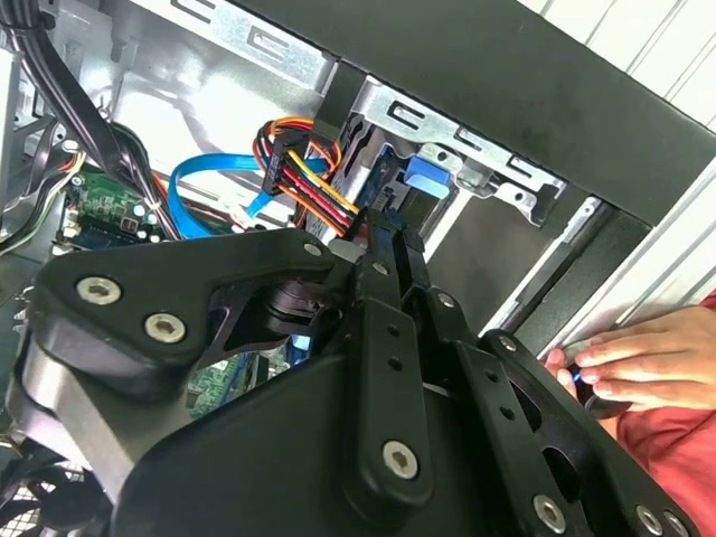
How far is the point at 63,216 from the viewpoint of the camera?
311mm

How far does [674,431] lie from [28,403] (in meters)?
0.756

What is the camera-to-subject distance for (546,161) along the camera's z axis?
149 millimetres

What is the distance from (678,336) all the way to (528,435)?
401 mm

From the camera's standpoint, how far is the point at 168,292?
0.249 feet

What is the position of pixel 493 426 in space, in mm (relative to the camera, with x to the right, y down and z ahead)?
(24, 28, 77)

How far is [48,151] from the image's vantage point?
224 millimetres

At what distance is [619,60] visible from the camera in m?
0.305

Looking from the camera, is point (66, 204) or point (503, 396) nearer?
point (503, 396)

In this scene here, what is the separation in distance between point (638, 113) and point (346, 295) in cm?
11.4

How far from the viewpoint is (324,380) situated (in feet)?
0.264

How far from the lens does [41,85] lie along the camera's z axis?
16.7 cm

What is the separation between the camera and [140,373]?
0.212 feet

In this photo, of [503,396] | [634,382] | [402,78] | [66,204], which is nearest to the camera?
[503,396]

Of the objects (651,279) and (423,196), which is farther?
(651,279)

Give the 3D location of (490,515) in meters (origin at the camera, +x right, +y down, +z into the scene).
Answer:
(0.021, 0.038, 0.067)

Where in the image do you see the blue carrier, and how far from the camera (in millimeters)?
[427,185], 164 millimeters

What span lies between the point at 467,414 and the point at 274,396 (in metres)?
0.038
